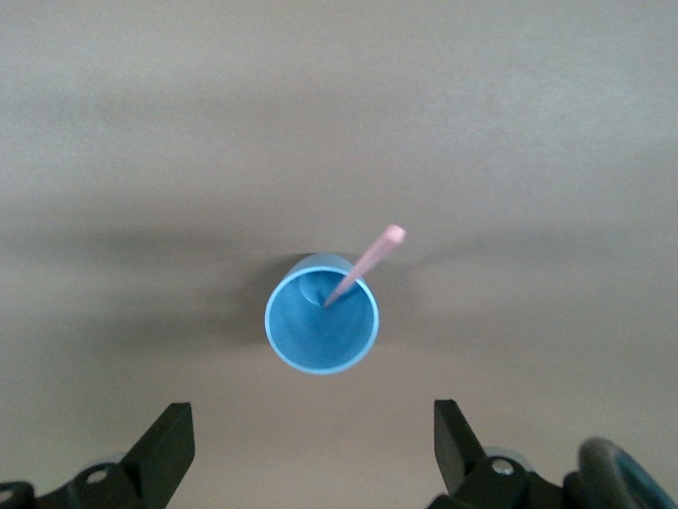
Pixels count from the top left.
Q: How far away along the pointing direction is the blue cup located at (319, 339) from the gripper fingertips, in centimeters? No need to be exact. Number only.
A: 17
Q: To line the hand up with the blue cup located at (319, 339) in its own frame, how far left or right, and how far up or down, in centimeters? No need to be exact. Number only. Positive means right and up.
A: [-1, -3]
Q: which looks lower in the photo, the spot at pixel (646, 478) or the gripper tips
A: The spot at pixel (646, 478)
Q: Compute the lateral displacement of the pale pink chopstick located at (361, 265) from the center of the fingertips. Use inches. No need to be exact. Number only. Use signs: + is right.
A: 1
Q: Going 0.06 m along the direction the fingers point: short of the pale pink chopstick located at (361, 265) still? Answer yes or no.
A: Yes
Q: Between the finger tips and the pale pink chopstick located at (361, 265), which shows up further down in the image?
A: The finger tips
